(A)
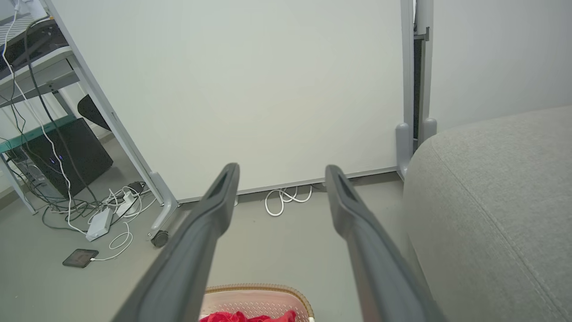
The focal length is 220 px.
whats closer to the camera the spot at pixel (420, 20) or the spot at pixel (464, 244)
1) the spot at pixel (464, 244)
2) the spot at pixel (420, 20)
1)

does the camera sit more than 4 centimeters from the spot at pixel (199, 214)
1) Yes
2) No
1)

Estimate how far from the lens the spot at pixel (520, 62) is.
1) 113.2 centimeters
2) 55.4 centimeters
2)

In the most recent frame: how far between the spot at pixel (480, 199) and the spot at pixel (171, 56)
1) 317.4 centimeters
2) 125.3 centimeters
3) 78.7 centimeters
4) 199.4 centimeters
3)

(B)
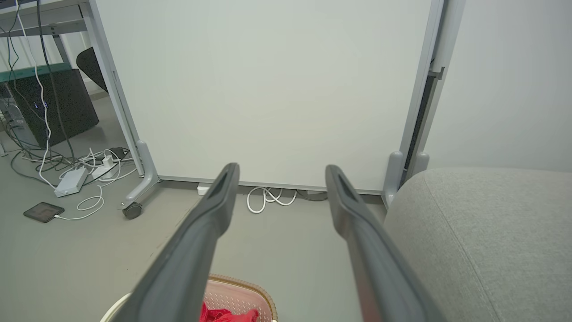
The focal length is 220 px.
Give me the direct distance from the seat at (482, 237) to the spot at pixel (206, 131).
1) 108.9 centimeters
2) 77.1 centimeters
2)

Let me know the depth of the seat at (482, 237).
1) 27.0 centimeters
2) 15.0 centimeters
1)

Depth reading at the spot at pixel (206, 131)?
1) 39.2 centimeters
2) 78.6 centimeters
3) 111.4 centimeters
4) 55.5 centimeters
2)

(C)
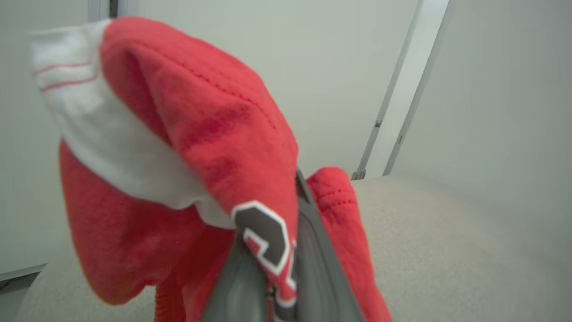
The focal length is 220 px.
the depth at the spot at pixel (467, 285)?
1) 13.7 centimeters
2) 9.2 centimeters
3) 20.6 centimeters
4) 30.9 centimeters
4)

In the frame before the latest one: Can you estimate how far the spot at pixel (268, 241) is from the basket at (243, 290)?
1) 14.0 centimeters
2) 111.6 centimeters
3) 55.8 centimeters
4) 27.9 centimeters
4)

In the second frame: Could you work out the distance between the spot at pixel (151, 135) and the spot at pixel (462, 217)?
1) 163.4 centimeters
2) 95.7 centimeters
2)

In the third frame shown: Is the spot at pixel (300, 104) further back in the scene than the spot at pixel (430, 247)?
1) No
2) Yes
2)

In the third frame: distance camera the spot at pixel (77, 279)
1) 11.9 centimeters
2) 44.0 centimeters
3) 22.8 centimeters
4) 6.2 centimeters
3)

